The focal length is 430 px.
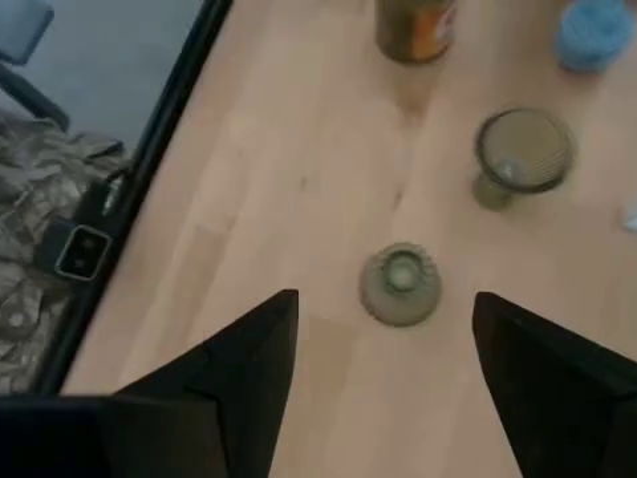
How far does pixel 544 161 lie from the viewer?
28.8 cm

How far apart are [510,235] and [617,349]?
0.408 ft

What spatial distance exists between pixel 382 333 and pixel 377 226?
0.309ft

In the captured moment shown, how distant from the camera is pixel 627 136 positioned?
14.40 inches

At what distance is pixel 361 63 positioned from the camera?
424 mm

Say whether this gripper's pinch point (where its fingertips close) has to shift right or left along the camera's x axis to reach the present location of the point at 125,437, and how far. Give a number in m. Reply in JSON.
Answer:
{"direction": "left", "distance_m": 0.036}

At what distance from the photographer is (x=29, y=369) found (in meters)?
0.395

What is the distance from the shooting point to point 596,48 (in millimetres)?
351

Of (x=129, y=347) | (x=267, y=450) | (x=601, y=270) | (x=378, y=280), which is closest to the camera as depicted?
(x=267, y=450)

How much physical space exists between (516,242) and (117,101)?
46.9cm

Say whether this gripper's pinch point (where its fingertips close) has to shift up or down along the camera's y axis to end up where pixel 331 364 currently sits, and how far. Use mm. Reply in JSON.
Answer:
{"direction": "down", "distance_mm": 87}

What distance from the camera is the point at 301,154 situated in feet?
1.349

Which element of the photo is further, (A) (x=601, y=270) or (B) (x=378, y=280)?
(A) (x=601, y=270)

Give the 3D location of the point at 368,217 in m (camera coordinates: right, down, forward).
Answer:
(0.046, -0.020, 0.387)

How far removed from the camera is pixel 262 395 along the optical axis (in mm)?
78

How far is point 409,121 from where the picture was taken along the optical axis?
1.319ft

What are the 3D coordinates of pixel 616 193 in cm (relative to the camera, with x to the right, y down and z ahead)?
(26.2, -4.0, 35.6)

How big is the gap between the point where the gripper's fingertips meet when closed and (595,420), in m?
0.054

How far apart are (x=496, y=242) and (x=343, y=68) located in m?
0.225

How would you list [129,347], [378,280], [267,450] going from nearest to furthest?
[267,450] < [378,280] < [129,347]

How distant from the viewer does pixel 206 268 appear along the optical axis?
1.313 ft

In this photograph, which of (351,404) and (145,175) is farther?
(145,175)

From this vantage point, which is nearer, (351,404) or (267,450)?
(267,450)

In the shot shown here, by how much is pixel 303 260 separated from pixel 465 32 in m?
0.276

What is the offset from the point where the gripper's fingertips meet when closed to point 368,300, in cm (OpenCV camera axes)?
(2.4, 3.4, 25.7)

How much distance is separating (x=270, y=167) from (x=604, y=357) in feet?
1.206

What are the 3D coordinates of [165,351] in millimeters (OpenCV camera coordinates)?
(-134, 98, 388)
